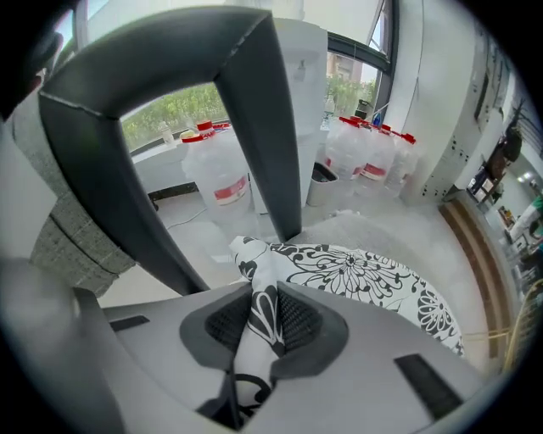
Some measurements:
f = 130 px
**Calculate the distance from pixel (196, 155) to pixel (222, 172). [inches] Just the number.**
5.1

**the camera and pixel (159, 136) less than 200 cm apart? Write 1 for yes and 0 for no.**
1

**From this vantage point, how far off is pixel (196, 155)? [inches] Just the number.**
17.2

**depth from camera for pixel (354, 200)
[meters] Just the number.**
0.821

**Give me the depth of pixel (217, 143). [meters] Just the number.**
0.450

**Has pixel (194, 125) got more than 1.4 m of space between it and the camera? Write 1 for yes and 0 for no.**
0

